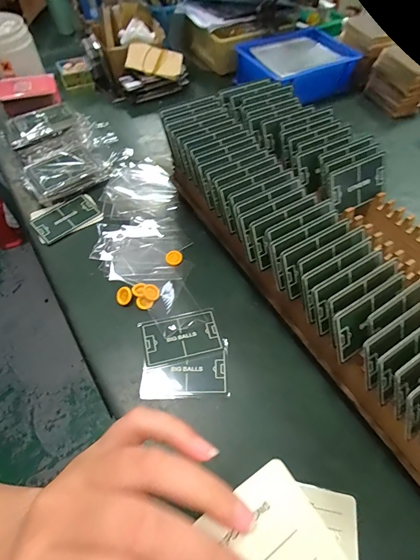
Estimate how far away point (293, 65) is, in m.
0.589
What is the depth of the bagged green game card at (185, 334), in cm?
35.4
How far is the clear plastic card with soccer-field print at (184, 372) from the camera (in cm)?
33.4
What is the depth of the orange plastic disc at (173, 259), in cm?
41.0
